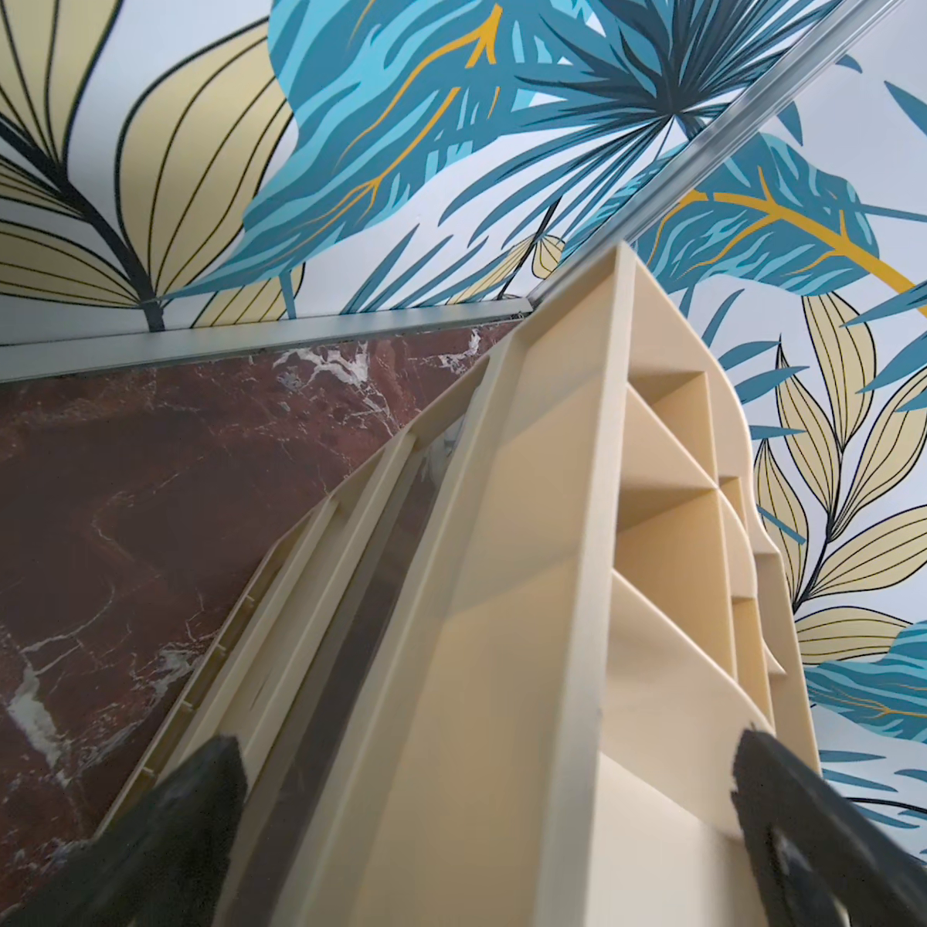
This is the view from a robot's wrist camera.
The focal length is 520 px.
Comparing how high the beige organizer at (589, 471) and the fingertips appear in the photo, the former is higher.
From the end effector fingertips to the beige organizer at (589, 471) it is 0.05 m.
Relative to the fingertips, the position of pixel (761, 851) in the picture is lower.
